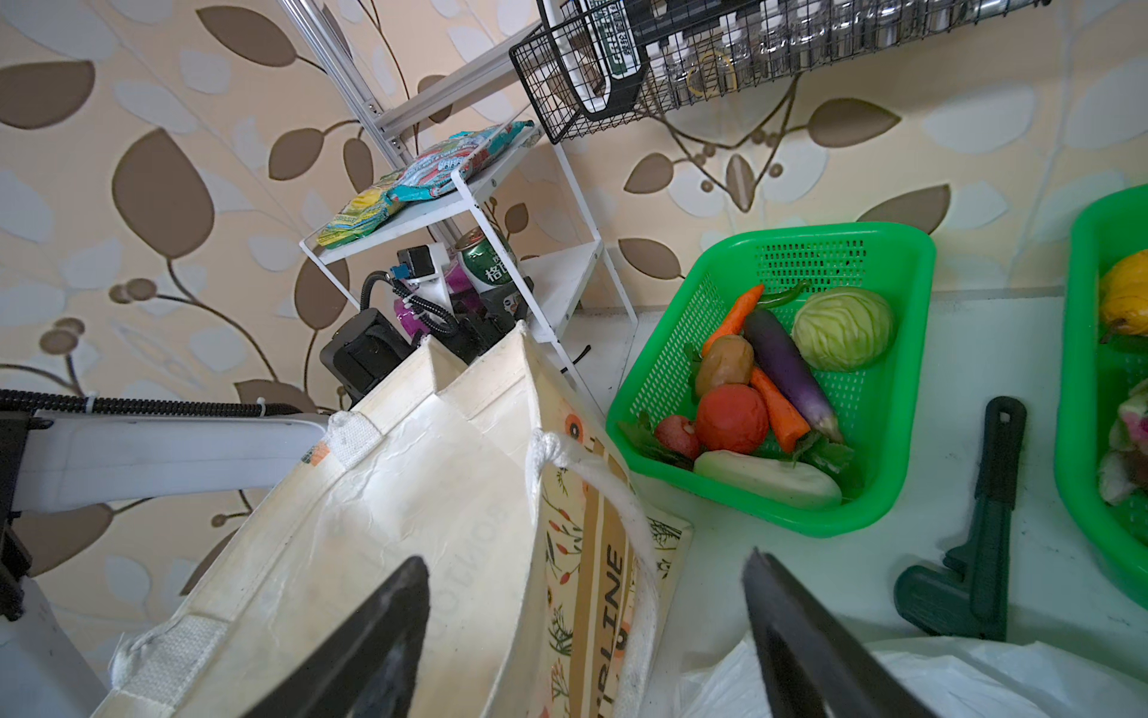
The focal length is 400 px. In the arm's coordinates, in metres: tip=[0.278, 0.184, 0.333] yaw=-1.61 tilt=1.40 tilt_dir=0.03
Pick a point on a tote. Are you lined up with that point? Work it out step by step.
Tote: pixel (404, 497)
Going straight down, the gripper lands: below the picture
Offset right in the picture ≈ -0.217 m
Offset up in the picture ≈ 0.154 m
Picture right, in the arm's axes = (cos(yaw), sin(yaw)) = (cos(-1.61), sin(-1.61)) = (-0.039, -0.999)
Picture up, in the arm's axes = (-sin(yaw), cos(yaw)) = (0.999, -0.039)
Move = offset right * picture right + offset up * picture up = -0.217 * (-0.039, -0.999) + 0.154 * (0.999, -0.039) = (0.162, 0.211) m
Target = tip + move = (0.278, 0.184) + (0.162, 0.211) = (0.440, 0.395) m
Length of the move = sqrt(0.162^2 + 0.211^2) = 0.266 m
Lined up (within 0.02 m)? 0.266 >= 0.02, so no
